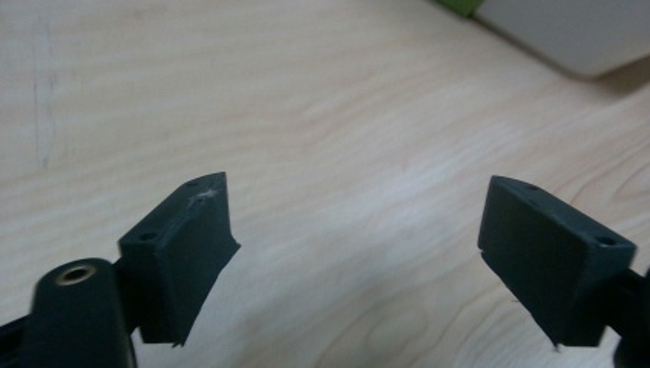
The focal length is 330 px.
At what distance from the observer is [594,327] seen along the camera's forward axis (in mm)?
69

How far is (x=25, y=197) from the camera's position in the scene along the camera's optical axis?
143 mm

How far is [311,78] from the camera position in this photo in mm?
209

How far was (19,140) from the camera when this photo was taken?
163 mm

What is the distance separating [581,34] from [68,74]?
32.0cm

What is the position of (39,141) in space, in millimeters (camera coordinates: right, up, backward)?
(-141, 21, -163)

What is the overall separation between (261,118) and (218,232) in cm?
10.5

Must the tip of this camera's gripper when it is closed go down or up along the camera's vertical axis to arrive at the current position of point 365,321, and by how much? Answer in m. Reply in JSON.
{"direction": "down", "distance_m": 0.042}

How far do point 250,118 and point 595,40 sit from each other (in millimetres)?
216

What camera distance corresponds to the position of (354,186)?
15.8cm

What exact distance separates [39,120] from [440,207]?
8.24 inches

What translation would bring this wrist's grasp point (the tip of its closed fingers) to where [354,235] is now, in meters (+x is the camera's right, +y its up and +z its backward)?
(0.003, -0.014, -0.029)

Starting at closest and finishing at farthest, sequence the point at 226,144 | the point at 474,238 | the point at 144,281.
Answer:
the point at 144,281 < the point at 474,238 < the point at 226,144

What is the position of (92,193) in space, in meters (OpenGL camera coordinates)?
(-0.103, -0.004, -0.146)

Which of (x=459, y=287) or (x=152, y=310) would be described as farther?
(x=459, y=287)

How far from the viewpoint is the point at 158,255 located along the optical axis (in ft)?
0.212

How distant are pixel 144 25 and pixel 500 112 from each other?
25.0cm

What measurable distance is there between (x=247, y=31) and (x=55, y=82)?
0.404 ft

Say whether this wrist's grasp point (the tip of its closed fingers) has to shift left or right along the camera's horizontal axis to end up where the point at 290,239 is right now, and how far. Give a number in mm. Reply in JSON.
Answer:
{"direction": "left", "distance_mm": 24}

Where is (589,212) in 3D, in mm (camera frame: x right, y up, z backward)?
(124, -13, -155)

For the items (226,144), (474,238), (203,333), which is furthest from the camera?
(226,144)

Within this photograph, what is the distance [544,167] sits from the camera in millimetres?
172

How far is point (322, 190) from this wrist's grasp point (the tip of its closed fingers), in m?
0.044

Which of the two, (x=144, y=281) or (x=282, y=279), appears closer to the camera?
(x=144, y=281)

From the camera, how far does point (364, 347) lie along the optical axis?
115 millimetres

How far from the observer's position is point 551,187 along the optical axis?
163mm

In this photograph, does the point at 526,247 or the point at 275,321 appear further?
the point at 275,321
